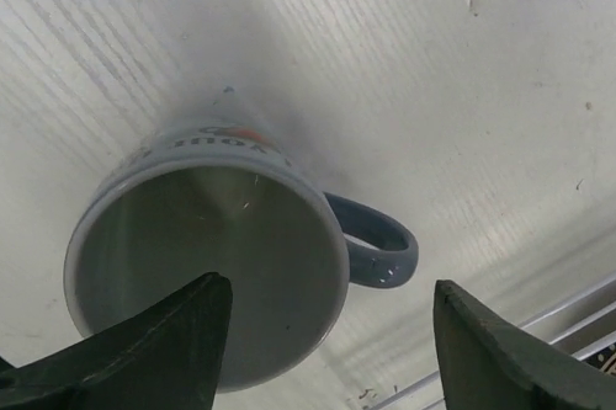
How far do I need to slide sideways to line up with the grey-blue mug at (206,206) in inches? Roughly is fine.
Left: 2 in
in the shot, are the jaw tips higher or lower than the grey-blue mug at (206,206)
Lower
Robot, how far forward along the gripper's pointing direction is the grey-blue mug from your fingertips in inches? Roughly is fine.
Approx. 2 in
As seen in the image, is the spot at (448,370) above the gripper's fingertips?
No
